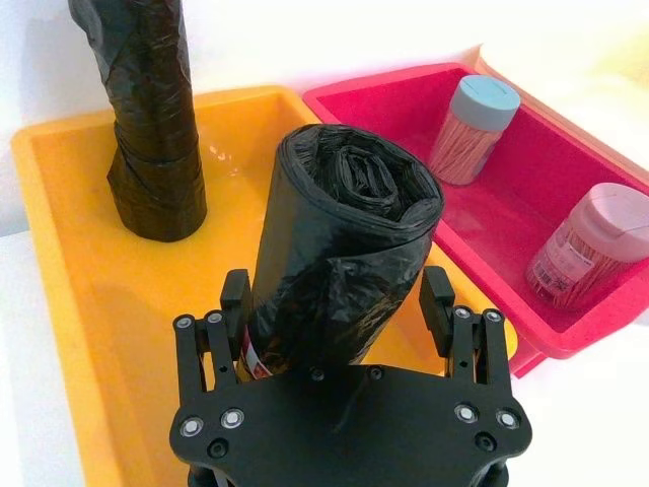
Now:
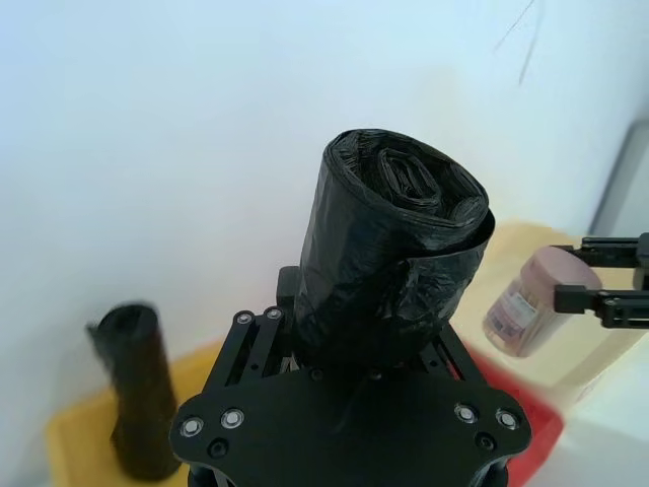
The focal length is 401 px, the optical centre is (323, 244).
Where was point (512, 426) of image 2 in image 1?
on the gripper
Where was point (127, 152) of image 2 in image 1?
out of view
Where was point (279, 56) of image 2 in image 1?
out of view
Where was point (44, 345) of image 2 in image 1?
out of view
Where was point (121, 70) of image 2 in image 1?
out of view
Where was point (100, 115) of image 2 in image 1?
out of view
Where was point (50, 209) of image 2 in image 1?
out of view
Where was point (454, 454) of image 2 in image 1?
on the gripper
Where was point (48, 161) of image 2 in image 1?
out of view
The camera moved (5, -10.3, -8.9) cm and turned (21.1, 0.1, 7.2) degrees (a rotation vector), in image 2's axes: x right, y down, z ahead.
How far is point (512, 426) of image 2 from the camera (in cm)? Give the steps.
Same point in image 1: it moves with the camera, so can't triangulate
Depth by eye ~ 10.5 cm
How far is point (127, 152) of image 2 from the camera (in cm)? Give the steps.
Same point in image 1: out of view, so can't triangulate
Depth by eye ~ 27.4 cm
